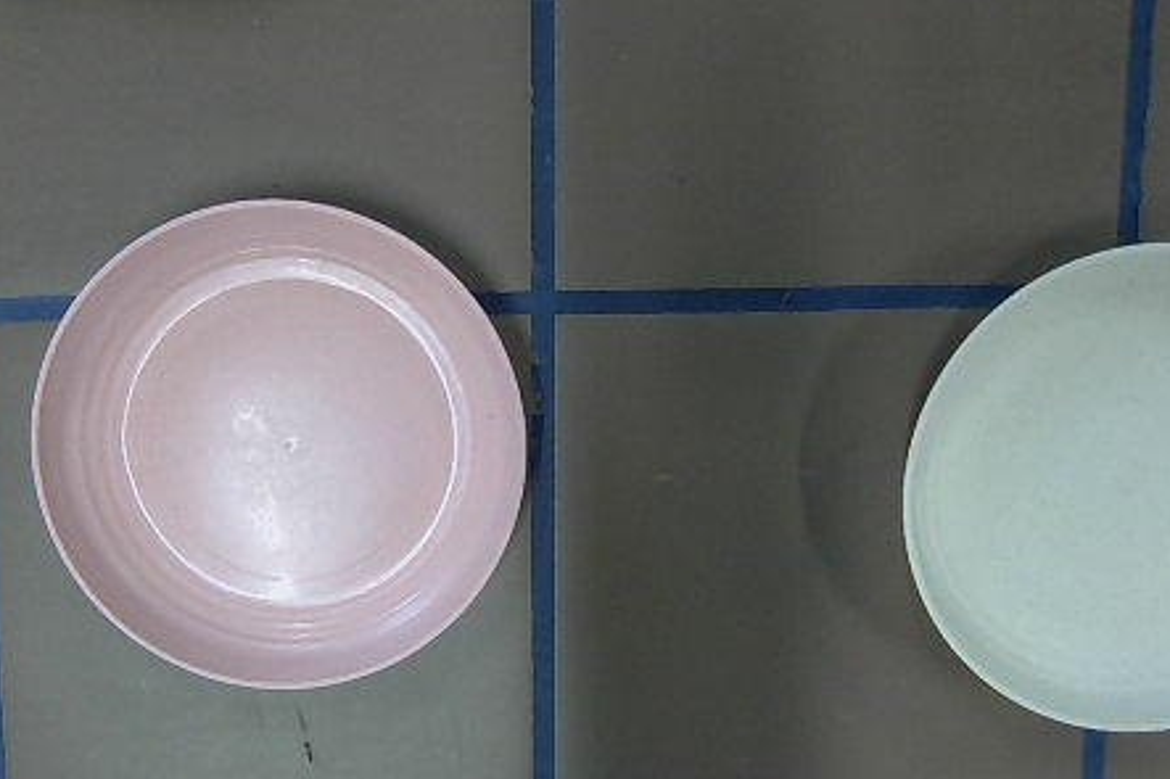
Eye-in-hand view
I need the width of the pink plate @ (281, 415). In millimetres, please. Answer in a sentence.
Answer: Measured across, the pink plate @ (281, 415) comes to 203 millimetres.
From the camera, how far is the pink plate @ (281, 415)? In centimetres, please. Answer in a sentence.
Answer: The camera sees the pink plate @ (281, 415) at a depth of 52.0 centimetres.
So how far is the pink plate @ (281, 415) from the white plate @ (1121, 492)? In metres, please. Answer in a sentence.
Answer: The white plate @ (1121, 492) lies at a distance from the pink plate @ (281, 415) of about 0.356 metres.
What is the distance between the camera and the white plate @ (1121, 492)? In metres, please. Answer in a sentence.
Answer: The white plate @ (1121, 492) appears at a camera distance of 0.517 metres.
